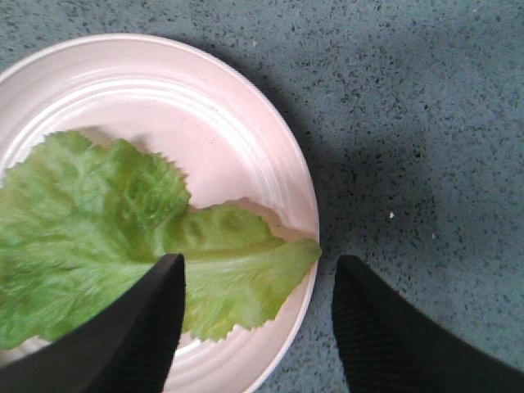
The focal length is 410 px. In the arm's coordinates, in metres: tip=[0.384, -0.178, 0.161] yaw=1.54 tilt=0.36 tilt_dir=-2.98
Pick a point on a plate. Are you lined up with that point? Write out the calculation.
Plate: pixel (163, 91)
Where the gripper would land: (269, 246)
Error right in the picture ~ -0.059 m
Error up in the picture ~ 0.078 m
Picture right, in the arm's axes = (cos(yaw), sin(yaw)) = (cos(1.54), sin(1.54)) = (0.031, 1.000)
Picture up, in the arm's axes = (-sin(yaw), cos(yaw)) = (-1.000, 0.031)
Move = error right * picture right + error up * picture up = -0.059 * (0.031, 1.000) + 0.078 * (-1.000, 0.031) = (-0.080, -0.057) m
Goal = tip + move = (0.384, -0.178) + (-0.080, -0.057) = (0.304, -0.235) m
Length of the move = sqrt((-0.080)**2 + (-0.057)**2) = 0.098 m
Lined up (within 0.02 m)? 0.098 >= 0.02, so no
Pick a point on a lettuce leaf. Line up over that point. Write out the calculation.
Lettuce leaf: pixel (91, 221)
Where the gripper would land: (269, 246)
Error right in the picture ~ -0.090 m
Error up in the picture ~ 0.009 m
Picture right, in the arm's axes = (cos(yaw), sin(yaw)) = (cos(1.54), sin(1.54)) = (0.031, 1.000)
Picture up, in the arm's axes = (-sin(yaw), cos(yaw)) = (-1.000, 0.031)
Move = error right * picture right + error up * picture up = -0.090 * (0.031, 1.000) + 0.009 * (-1.000, 0.031) = (-0.012, -0.090) m
Goal = tip + move = (0.384, -0.178) + (-0.012, -0.090) = (0.372, -0.268) m
Length of the move = sqrt((-0.012)**2 + (-0.090)**2) = 0.091 m
Lined up already (within 0.02 m)? 0.091 >= 0.02, so no
